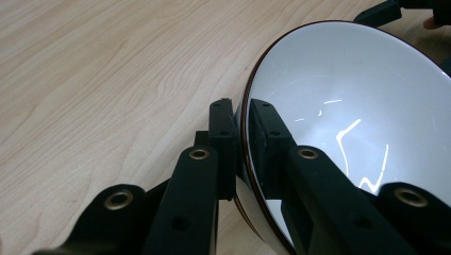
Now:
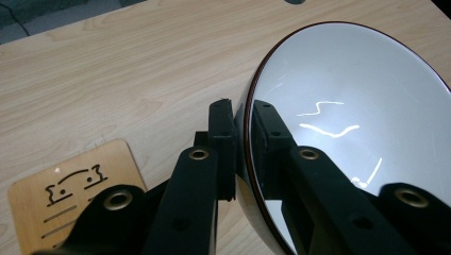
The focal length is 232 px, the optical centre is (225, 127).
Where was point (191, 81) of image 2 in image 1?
[28, 43]
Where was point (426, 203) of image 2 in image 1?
on the gripper
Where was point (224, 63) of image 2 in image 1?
[70, 11]
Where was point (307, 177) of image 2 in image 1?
on the gripper
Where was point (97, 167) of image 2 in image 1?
out of view
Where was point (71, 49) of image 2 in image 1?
out of view
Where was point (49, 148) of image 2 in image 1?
out of view
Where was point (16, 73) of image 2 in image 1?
out of view
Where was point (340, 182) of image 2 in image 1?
on the gripper
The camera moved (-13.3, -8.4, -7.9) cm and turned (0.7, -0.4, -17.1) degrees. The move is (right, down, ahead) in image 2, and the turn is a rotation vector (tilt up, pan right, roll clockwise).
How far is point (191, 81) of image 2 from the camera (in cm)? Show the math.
In image 1: (28, 43)
Lens distortion: small
Corrected for the turn = (28, 43) rotated by (-0.7, 0.4, 17.1) degrees = (64, -7)
Parallax in x = 64 - 191 = -127 px
Pixels from centre = 64 - 225 = -161 px
Depth = (focal length * move right - pixels from centre * move ahead) / parallax = (232 * (-13.3) - (-161) * (-7.9)) / (-127) = (-3085.6 - 1271.9) / (-127) = -4357.5 / (-127) = 34.3 cm
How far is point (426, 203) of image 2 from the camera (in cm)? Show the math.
In image 1: it moves with the camera, so can't triangulate
Depth by eye ~ 5.8 cm
